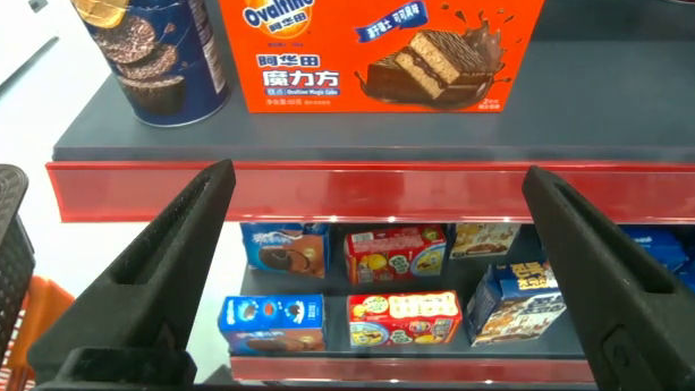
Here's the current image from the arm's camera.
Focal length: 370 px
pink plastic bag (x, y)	Pink plastic bag not visible
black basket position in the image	(3,273)
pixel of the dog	Not in view
